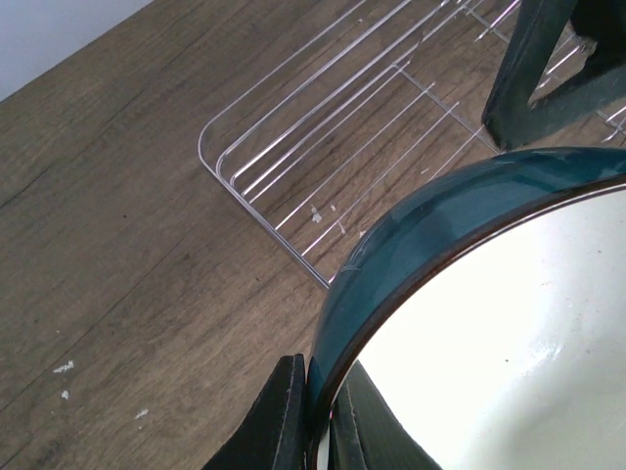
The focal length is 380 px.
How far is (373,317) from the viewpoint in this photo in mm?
64

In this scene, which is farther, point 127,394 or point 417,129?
point 417,129

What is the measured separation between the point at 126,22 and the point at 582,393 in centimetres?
47.3

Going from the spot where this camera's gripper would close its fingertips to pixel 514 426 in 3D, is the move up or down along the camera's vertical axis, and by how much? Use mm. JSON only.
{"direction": "down", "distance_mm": 23}

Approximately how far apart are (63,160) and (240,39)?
206 mm

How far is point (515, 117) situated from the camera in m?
0.11

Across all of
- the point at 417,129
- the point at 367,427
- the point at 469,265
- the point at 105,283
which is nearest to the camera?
the point at 367,427

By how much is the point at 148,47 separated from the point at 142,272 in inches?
9.08

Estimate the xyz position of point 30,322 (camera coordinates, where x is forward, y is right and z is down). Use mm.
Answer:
(301, -227, 67)

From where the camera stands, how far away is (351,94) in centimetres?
37.9

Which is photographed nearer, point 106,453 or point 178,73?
point 106,453

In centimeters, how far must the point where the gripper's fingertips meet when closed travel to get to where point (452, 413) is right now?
4.6

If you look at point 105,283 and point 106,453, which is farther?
point 105,283

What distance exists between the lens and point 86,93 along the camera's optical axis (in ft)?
1.19

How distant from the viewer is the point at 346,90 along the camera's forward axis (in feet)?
1.25

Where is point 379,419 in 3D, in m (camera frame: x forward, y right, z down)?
(0.061, 0.010, 0.029)

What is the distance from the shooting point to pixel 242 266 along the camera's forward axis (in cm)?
32.4

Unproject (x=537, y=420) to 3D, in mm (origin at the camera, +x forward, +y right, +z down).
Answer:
(116, 67, 56)

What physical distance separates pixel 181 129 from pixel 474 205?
0.34 meters

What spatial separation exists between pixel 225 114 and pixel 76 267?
18.8 centimetres

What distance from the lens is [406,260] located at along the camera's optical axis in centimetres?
6.6

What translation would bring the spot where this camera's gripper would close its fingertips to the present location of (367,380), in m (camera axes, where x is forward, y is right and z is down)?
(-0.019, 0.009, -0.006)

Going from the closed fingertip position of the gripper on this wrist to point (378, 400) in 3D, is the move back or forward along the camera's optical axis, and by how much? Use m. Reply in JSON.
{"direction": "back", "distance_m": 0.028}

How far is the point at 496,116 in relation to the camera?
111 millimetres

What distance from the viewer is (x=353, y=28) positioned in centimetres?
40.3

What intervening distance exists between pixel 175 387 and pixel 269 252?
0.13 metres

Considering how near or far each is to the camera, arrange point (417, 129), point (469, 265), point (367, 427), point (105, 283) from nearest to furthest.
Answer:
point (367, 427)
point (469, 265)
point (105, 283)
point (417, 129)
